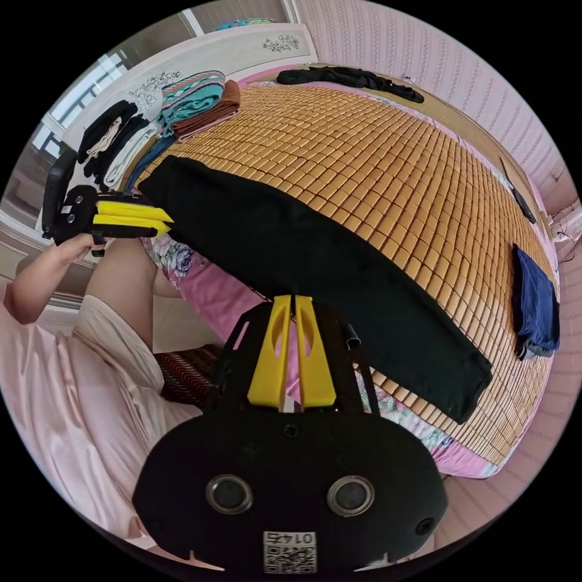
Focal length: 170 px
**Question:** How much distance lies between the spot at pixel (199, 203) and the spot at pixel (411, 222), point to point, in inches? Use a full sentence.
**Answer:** The spot at pixel (199, 203) and the spot at pixel (411, 222) sit about 15.1 in from each other.

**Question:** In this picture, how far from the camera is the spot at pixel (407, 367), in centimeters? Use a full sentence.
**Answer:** The camera is separated from the spot at pixel (407, 367) by 19.3 cm.

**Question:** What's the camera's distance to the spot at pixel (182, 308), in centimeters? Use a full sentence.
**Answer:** The estimated depth of the spot at pixel (182, 308) from the camera is 82.1 cm.

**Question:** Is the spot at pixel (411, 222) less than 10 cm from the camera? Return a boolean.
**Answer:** false

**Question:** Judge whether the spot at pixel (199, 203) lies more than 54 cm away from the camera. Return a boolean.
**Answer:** false

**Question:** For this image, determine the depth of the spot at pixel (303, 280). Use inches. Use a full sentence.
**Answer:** Measured from the camera, the spot at pixel (303, 280) is 8.9 in away.

